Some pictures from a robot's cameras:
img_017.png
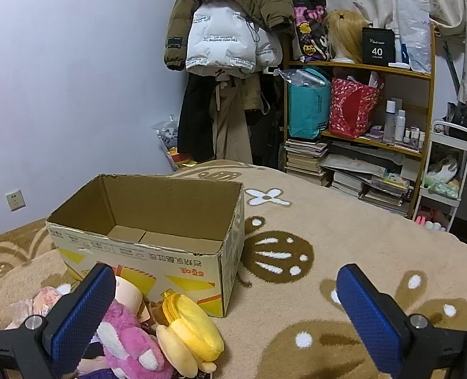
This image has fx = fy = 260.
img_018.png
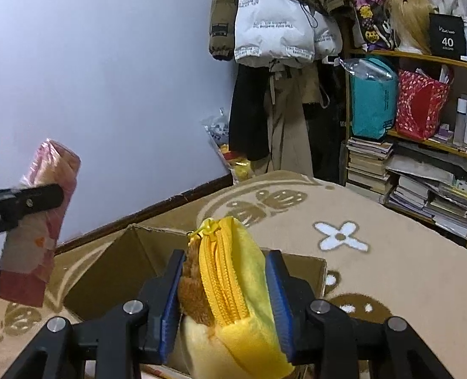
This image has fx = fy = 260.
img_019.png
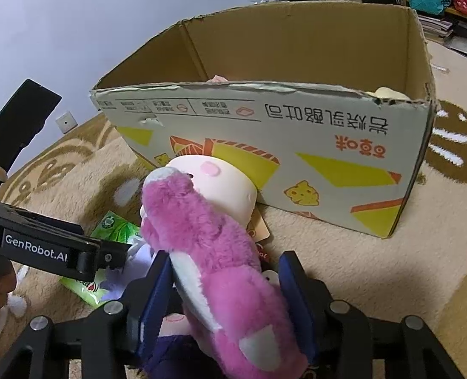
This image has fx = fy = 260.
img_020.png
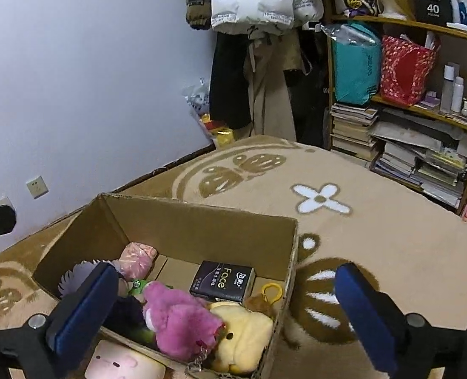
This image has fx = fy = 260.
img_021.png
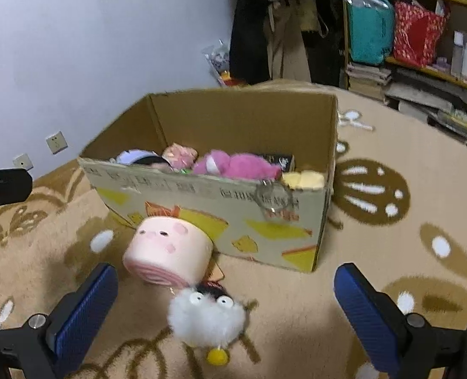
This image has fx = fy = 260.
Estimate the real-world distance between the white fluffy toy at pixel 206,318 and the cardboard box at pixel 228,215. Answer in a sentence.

They're about 8.3 centimeters apart.

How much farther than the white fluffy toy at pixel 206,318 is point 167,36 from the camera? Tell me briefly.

by 90.5 centimeters

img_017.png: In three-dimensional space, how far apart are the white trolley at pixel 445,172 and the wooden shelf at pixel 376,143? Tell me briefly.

Somewhere around 33.5 centimeters.

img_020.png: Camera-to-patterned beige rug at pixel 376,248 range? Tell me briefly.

Approximately 31.6 centimeters.

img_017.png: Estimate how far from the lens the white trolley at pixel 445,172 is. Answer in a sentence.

I'd say 81.9 centimeters.

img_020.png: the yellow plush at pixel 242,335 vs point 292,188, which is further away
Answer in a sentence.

That would be point 292,188.

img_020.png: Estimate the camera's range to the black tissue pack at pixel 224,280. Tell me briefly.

Close to 28.1 centimeters.

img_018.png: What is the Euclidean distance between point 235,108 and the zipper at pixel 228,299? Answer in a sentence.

I get 114.5 centimeters.

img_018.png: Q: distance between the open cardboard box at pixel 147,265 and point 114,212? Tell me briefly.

approx 99.0 centimeters

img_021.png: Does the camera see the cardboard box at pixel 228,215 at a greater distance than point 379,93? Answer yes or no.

No.

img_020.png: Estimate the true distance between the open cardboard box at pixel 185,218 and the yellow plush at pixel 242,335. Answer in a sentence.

That's roughly 13.8 centimeters.

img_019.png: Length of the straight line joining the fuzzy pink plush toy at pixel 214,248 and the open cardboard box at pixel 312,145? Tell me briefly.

About 6.8 centimeters, straight-line.

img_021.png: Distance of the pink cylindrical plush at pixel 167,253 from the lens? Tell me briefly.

Estimated at 20.8 centimeters.

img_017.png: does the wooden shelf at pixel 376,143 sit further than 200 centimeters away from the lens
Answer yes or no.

No.

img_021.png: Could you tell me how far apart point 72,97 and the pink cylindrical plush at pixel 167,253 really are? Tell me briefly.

Looks like 111.9 centimeters.

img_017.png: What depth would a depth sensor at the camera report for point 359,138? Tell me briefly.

Maybe 103.6 centimeters.

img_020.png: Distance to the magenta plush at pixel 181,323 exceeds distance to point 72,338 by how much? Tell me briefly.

About 11.3 centimeters.

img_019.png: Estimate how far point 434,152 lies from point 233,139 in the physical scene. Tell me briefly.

Roughly 18.2 centimeters.

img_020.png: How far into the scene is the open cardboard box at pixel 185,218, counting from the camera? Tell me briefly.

Approximately 27.6 centimeters.

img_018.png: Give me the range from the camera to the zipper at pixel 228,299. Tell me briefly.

Looks like 8.6 centimeters.

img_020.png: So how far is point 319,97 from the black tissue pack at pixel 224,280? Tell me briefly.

Roughly 108.0 centimeters.

